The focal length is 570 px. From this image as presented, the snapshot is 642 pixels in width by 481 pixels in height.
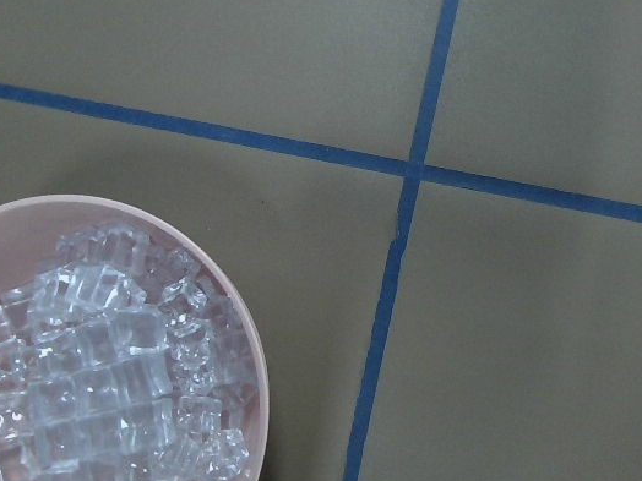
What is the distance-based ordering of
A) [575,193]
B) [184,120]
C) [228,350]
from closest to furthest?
[228,350] → [575,193] → [184,120]

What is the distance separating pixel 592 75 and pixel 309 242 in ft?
0.67

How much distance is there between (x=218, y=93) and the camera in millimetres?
370

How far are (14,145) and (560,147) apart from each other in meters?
0.35

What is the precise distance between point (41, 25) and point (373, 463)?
0.36m

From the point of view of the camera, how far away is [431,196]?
35.1 centimetres

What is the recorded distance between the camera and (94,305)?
0.31 m

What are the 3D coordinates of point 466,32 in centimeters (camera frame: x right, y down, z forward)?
(9.1, -13.1, 35.3)

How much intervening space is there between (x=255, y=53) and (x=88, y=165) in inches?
5.21

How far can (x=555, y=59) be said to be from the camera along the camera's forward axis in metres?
0.35

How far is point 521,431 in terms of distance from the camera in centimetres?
33.8

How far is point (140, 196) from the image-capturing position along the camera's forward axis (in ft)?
1.22

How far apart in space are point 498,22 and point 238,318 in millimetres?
241

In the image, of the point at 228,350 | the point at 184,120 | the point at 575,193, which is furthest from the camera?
the point at 184,120

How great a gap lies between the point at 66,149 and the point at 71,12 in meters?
0.09

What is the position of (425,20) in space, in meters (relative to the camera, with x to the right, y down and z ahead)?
(0.066, -0.140, 0.357)

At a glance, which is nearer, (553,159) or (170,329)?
(170,329)

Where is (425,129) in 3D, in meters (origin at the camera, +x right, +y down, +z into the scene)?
(0.066, -0.070, 0.353)

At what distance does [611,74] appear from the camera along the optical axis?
34.1 cm

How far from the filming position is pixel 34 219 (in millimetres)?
292

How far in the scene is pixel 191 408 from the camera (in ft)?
1.01

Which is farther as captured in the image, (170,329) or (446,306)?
(446,306)
